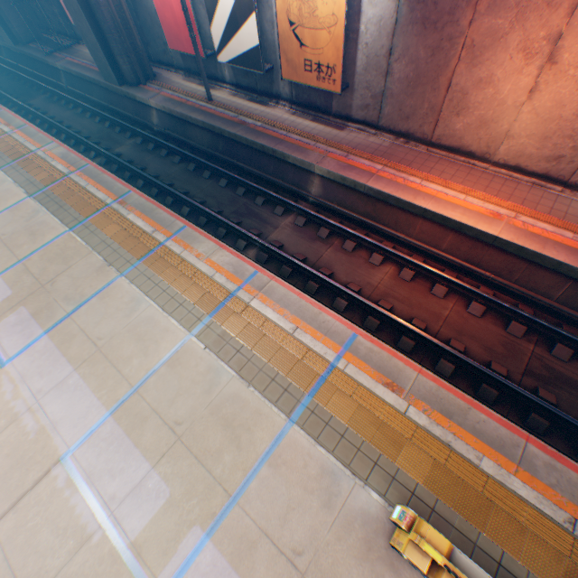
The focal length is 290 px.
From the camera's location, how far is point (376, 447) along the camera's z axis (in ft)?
17.2

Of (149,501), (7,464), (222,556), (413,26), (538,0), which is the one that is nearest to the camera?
(222,556)

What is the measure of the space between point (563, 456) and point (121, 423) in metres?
8.14

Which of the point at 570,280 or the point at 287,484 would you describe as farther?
the point at 570,280

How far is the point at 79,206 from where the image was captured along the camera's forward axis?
9891mm

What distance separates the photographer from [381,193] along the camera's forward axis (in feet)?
30.1

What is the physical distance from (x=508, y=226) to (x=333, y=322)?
5.68m

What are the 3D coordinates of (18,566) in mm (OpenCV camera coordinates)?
(-4409, 4527, 4711)

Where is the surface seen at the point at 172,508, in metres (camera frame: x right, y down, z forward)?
(-2.01, 3.79, 4.98)

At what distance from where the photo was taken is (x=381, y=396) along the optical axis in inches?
226

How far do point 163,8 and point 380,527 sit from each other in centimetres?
1895

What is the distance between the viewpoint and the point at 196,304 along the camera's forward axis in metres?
7.29

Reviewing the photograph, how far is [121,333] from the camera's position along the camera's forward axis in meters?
6.97

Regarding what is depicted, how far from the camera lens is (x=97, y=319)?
726 cm

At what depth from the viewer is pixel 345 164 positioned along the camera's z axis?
10.0m

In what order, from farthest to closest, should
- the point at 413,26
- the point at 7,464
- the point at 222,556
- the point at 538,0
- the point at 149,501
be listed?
the point at 413,26
the point at 538,0
the point at 7,464
the point at 149,501
the point at 222,556

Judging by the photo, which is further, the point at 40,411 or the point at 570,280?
the point at 570,280

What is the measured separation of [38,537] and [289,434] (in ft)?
14.9

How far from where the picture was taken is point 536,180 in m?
8.59

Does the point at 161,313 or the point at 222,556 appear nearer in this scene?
the point at 222,556

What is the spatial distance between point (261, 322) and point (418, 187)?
657 centimetres

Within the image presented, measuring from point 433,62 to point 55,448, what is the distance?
43.6 ft

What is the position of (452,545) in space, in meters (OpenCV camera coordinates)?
(2.04, 3.20, 3.59)
